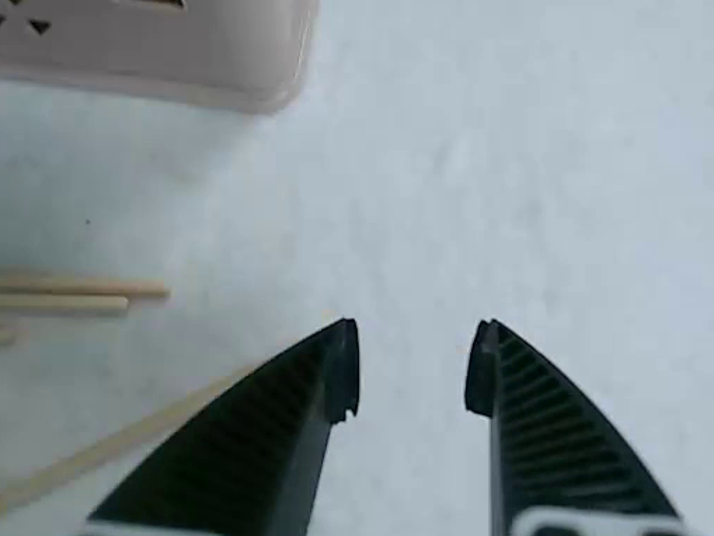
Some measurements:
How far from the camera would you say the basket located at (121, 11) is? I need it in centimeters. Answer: about 20.1 centimeters
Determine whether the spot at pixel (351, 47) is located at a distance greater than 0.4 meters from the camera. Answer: no
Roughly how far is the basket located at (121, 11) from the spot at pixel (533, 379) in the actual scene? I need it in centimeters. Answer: about 16.9 centimeters
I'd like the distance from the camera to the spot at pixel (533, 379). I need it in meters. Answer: about 0.114 meters
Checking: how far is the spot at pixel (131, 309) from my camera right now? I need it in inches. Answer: about 9.1 inches
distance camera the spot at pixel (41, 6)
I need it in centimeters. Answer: about 20.2 centimeters
